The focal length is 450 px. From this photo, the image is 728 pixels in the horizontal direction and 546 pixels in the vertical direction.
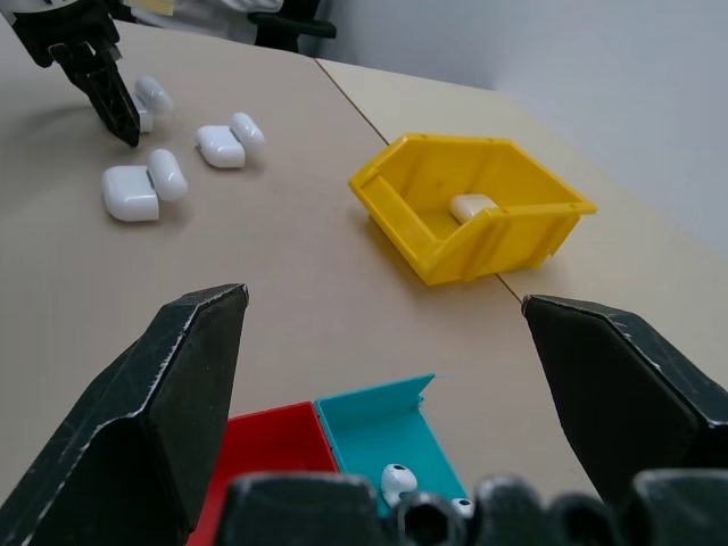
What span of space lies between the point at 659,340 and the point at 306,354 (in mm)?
220

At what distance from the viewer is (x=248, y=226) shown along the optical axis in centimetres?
34.5

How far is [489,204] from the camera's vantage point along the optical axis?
1.456ft

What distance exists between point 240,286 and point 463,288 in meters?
0.293

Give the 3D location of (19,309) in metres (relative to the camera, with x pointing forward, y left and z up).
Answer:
(0.234, 0.180, -0.020)

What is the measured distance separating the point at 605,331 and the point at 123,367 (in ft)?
0.238

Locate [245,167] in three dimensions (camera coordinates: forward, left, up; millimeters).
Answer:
(408, 104, 95)

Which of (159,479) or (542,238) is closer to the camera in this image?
(159,479)

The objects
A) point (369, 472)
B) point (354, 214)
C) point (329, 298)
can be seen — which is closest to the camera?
point (369, 472)

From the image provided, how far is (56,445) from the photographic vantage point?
54 millimetres

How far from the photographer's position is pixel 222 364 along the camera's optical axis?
82 millimetres

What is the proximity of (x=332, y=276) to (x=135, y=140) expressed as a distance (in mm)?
206

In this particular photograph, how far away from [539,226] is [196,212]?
11.00 inches

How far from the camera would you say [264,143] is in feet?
1.340

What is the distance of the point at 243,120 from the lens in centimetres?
40.9

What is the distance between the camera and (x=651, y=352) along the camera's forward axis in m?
0.065

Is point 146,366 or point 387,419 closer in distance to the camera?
point 146,366

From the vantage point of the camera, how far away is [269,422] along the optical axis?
20.5 cm

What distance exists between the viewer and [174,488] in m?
0.062

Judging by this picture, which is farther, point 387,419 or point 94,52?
point 94,52

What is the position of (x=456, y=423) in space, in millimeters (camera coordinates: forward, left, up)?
(260, -57, -88)

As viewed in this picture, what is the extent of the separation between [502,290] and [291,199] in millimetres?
197

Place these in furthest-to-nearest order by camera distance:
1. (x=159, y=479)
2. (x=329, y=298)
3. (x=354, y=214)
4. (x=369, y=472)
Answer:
1. (x=354, y=214)
2. (x=329, y=298)
3. (x=369, y=472)
4. (x=159, y=479)
